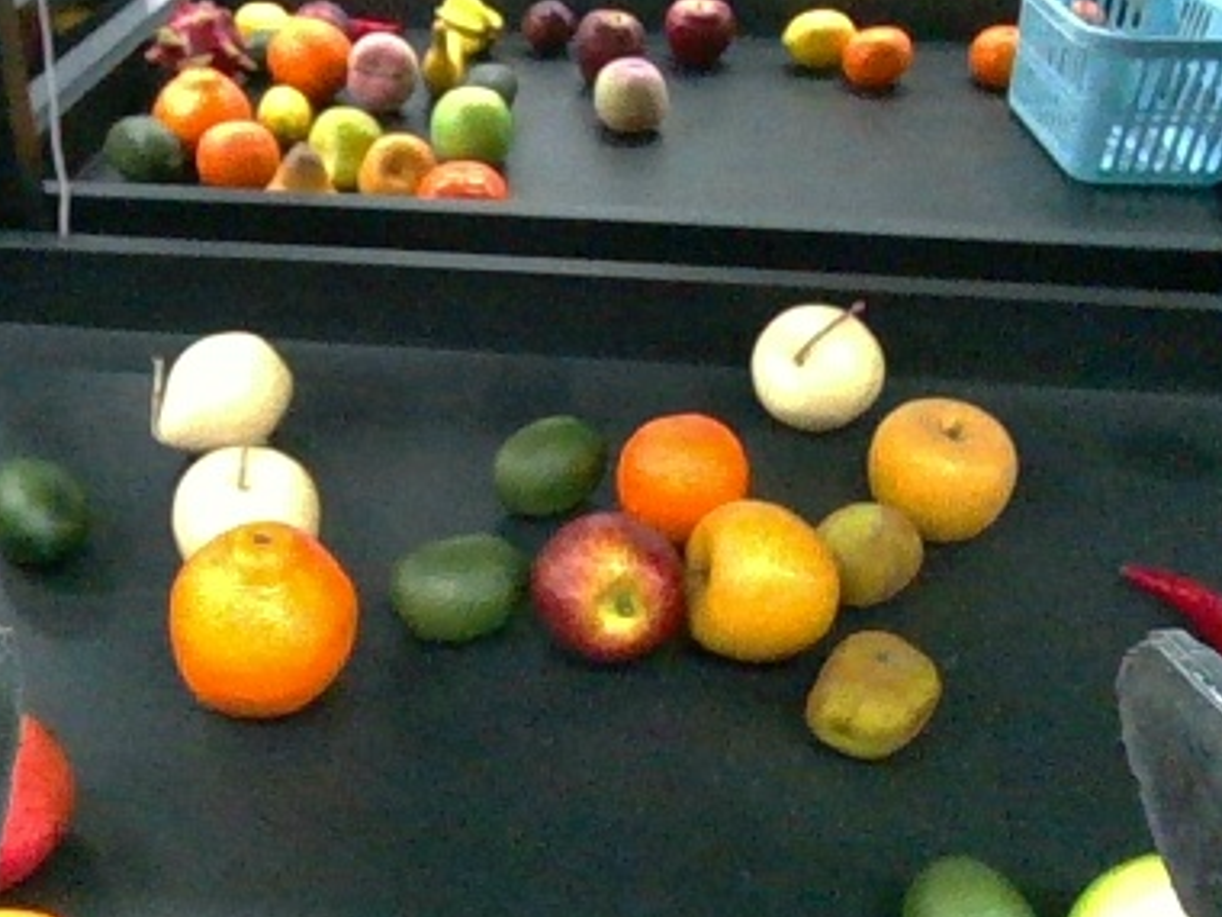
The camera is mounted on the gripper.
Ignore everything else; how wide is the red apple at pixel [609, 574]? Answer in mm. A rough figure will do.
Around 80 mm.

The red chilli at pixel [1210, 612] and the small blue basket at pixel [1139, 98]: which one is nearer to the camera?
The red chilli.

Compute the depth of the red apple at pixel [609, 574] in camera coordinates. Answer in mm. A rough figure will do.
Around 668 mm.

How far off is the red apple at pixel [609, 574] from the small blue basket at pixel [1139, 98]? Answer in mm. A rough figure will do.
Around 1028 mm.

